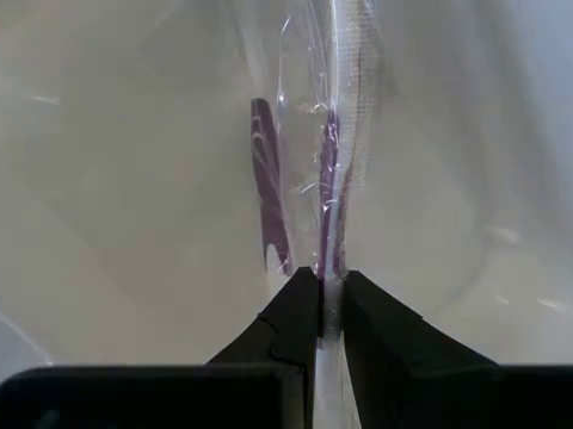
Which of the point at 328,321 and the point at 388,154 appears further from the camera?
the point at 388,154

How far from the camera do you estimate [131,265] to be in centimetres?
13.3

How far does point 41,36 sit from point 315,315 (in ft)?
0.395

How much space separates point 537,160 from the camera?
0.160m

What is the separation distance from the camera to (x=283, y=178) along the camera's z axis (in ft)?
0.429

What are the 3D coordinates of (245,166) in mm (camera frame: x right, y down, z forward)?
(-14, -16, 131)

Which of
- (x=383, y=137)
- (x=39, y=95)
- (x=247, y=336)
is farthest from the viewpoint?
(x=383, y=137)

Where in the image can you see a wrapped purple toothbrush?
(327, 179)

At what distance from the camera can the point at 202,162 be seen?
130 millimetres

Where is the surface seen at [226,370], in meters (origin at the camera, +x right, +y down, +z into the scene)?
(-0.006, 0.014, 0.036)

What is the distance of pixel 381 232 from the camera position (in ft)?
0.481

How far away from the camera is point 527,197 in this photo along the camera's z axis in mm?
162

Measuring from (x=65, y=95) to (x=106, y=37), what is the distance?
23mm

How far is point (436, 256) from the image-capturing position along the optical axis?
154 mm

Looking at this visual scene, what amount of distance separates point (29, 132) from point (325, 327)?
0.109 meters

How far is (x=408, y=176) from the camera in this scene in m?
0.145

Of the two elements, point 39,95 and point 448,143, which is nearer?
point 39,95

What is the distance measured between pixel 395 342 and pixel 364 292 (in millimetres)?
24
